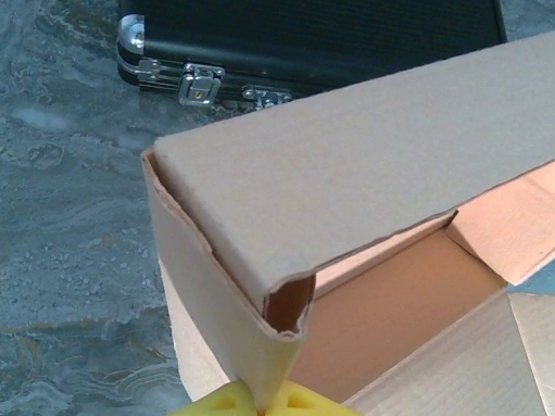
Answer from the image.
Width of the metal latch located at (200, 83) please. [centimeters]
2.6 cm

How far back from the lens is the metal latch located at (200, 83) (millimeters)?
274 mm

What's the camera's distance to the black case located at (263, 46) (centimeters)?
26.8 cm

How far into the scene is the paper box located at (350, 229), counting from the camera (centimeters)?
6.9 cm

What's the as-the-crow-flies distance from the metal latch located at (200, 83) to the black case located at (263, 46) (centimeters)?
4.6 cm

